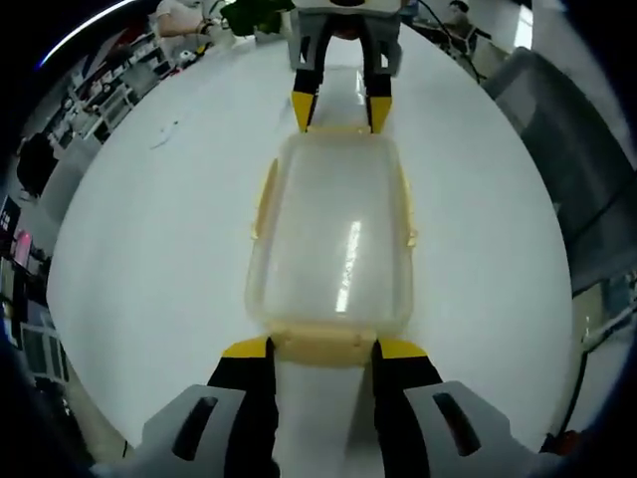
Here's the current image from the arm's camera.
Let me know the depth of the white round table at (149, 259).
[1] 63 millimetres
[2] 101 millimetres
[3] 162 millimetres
[3]
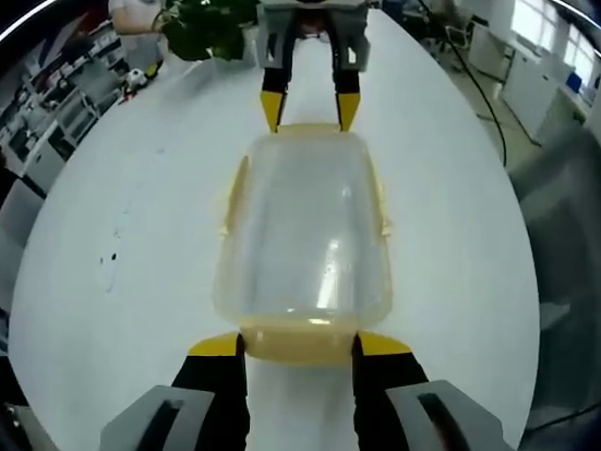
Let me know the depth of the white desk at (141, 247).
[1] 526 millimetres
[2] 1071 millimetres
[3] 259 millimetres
[3]
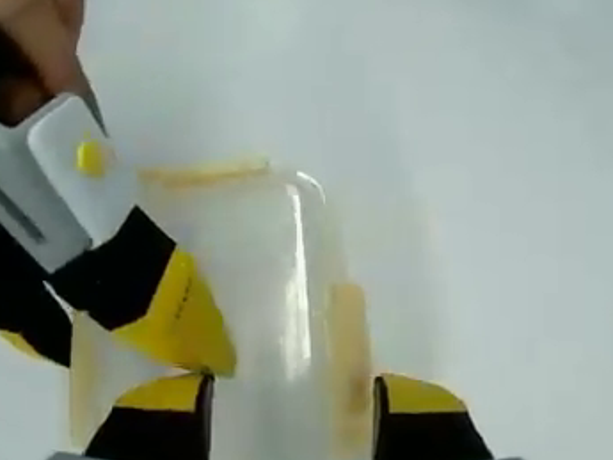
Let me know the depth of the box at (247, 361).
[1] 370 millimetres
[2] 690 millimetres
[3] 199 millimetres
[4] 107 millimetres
[3]
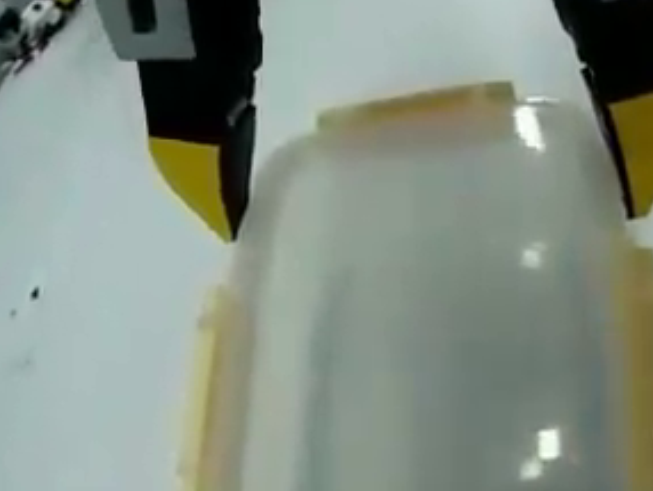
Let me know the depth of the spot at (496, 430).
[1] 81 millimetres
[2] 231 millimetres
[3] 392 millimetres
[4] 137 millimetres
[4]
